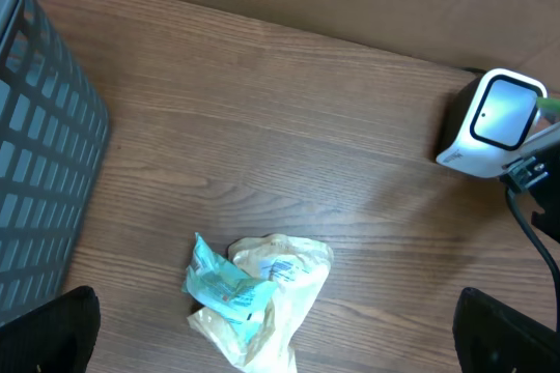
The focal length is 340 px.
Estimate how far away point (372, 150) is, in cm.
48.4
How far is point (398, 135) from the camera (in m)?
0.491
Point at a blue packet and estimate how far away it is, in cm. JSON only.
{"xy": [236, 294], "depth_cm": 37.1}
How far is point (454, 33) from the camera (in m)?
0.450
